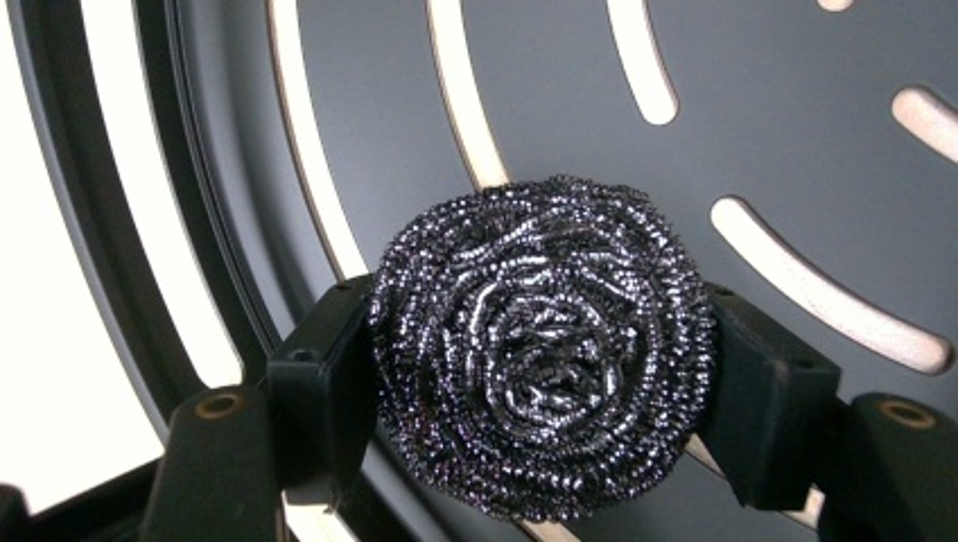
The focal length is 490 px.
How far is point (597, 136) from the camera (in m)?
0.112
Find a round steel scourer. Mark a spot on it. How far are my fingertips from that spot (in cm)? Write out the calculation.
Where the fingertips would meet: at (517, 299), depth ≈ 11.2 cm
Round steel scourer: at (541, 312), depth ≈ 6.1 cm
Forward = object depth - fingertip depth = 6.1 - 11.2 = -5.1 cm
Right of the fingertips ≈ -0.1 cm
Down from the fingertips ≈ -0.1 cm
Total distance = √(forward² + right² + down²) = √((-5.1)² + (-0.1)² + (-0.1)²) = 5.1 cm
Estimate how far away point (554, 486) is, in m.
0.066
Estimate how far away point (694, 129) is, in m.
0.109
